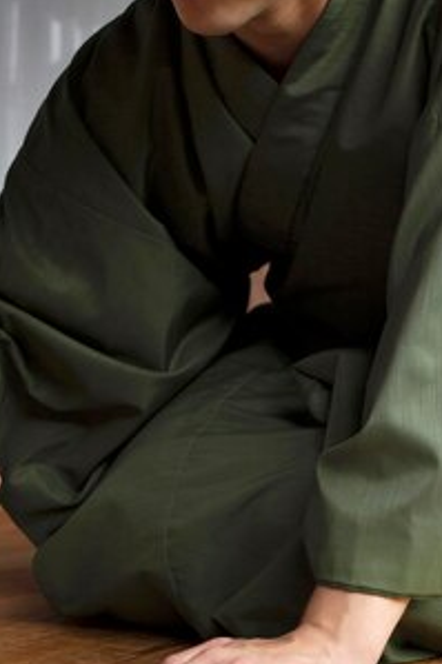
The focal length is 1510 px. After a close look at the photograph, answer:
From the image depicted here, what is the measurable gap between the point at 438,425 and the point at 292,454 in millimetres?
413

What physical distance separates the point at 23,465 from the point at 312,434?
38 cm

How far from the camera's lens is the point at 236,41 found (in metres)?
1.90

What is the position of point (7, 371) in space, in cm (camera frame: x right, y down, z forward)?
(-28, 5, 198)

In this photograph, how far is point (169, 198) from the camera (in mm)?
2004

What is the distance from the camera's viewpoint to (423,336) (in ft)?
4.89

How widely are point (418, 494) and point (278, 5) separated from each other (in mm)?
699

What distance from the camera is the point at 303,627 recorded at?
1426 millimetres

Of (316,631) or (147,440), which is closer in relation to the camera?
(316,631)

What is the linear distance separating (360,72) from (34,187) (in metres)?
0.51

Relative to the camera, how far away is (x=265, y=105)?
1.87 m

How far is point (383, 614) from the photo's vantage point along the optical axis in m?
1.43

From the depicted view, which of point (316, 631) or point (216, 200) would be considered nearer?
point (316, 631)

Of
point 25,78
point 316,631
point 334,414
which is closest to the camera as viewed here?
point 316,631

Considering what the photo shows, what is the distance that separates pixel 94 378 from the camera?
1.97 metres

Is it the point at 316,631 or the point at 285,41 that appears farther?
the point at 285,41

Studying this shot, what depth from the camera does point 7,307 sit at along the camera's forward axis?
6.49 ft

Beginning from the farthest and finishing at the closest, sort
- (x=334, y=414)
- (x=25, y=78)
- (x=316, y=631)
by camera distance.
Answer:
(x=25, y=78) > (x=334, y=414) > (x=316, y=631)

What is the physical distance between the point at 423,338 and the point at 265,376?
0.53m

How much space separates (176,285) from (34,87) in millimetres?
1990

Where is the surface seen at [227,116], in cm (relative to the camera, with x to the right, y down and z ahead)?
(1, -27, 190)

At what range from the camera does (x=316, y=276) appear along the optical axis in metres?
1.91

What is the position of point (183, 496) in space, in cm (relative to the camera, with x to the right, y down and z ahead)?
(-5, 20, 187)
